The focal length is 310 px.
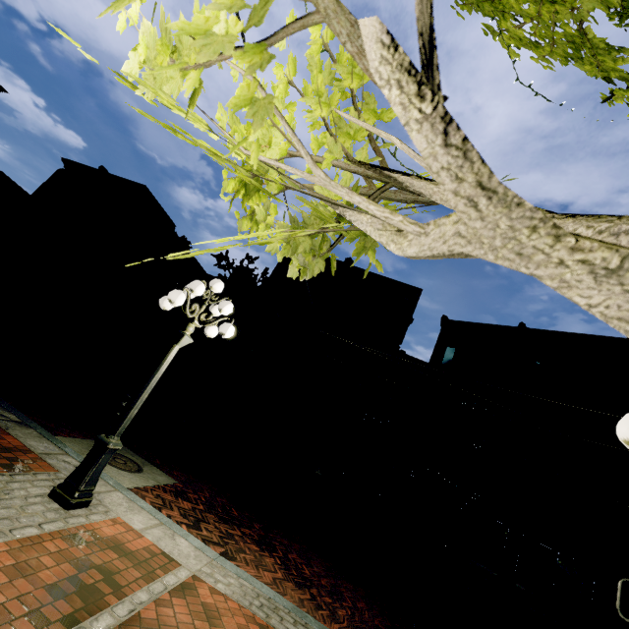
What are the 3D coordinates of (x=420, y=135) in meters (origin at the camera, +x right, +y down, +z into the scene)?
(0.16, -0.28, 0.49)

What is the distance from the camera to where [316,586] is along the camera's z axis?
6020mm

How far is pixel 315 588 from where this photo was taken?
19.4 feet

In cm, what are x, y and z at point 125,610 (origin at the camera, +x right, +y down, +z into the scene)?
(-177, 278, 295)

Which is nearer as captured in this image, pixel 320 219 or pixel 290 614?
pixel 320 219

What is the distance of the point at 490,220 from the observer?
0.46 m

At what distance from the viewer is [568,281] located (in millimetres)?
399

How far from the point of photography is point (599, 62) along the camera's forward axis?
91.0 inches

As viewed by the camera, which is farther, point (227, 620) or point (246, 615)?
point (246, 615)

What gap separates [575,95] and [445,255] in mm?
111583

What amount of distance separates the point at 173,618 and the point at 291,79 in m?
4.73

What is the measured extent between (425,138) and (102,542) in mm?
5262

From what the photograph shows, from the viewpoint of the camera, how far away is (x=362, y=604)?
6273mm

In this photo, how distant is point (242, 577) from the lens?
457 cm

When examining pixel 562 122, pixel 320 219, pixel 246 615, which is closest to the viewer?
pixel 320 219

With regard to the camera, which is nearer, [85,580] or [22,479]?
[85,580]

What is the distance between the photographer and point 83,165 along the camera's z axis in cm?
3138

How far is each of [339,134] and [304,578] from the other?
7.52m

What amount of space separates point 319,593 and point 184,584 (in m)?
3.20

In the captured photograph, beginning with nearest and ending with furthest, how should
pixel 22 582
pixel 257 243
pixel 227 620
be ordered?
1. pixel 257 243
2. pixel 22 582
3. pixel 227 620

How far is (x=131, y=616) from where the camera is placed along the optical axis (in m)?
2.96

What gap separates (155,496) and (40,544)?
10.3 feet

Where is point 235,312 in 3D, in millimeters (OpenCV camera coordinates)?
(-4685, -146, 18625)
